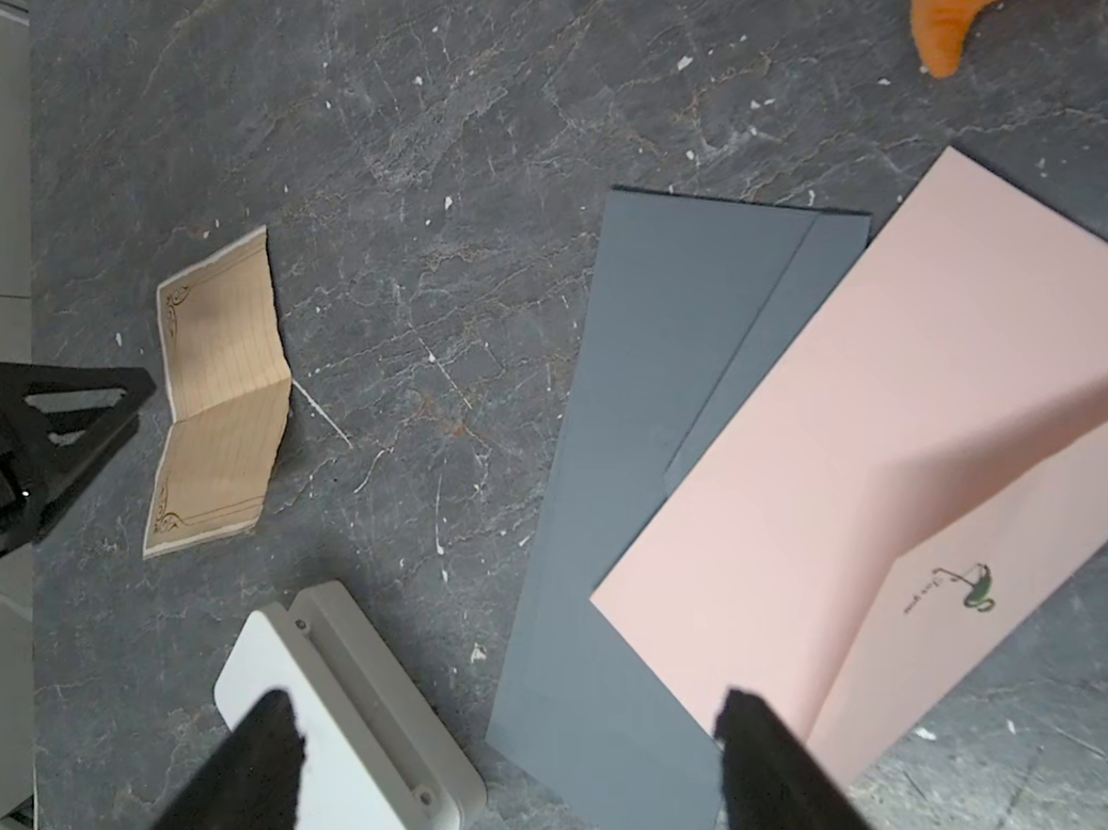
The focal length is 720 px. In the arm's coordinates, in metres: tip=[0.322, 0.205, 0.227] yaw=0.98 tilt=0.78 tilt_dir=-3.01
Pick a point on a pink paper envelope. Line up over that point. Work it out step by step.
Pink paper envelope: pixel (942, 450)
Where the gripper would land: (831, 509)
Error right in the picture ≈ 0.038 m
Error up in the picture ≈ 0.023 m
Picture right, in the arm's axes = (cos(yaw), sin(yaw)) = (cos(0.98), sin(0.98)) = (0.557, 0.830)
Picture up, in the arm's axes = (-sin(yaw), cos(yaw)) = (-0.830, 0.557)
Move = error right × picture right + error up × picture up = 0.038 × (0.557, 0.830) + 0.023 × (-0.830, 0.557) = (0.002, 0.044) m
Target = tip + move = (0.322, 0.205) + (0.002, 0.044) = (0.324, 0.249) m
Length of the move = √(0.002² + 0.044²) = 0.044 m
Lined up already (within 0.02 m)? 0.044 ≥ 0.02, so no
